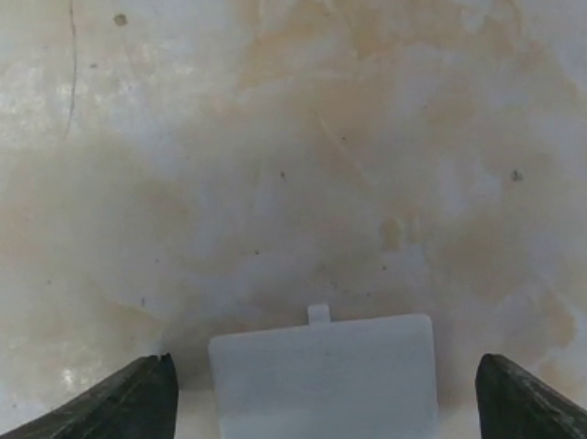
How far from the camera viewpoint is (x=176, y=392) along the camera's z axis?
0.495ft

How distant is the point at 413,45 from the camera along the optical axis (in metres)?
0.14

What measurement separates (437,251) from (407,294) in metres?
0.01

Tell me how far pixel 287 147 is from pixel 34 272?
0.06 meters

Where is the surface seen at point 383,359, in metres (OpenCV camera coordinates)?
(0.020, 0.031, 0.150)

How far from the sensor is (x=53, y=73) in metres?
0.14

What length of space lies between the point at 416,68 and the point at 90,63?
0.06m

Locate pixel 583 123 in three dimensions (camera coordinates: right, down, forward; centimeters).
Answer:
(6.1, -2.0, 14.1)

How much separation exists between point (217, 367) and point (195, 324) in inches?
0.42

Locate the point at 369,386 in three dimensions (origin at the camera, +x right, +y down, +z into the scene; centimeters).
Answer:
(1.7, 3.8, 15.1)

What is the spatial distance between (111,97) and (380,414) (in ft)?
0.29

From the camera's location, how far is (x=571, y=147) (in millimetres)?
143

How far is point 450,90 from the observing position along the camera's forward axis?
13.9cm

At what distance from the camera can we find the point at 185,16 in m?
0.13

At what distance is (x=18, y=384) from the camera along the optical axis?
5.95 inches

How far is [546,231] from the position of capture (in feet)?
0.48

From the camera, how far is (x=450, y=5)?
0.14 meters
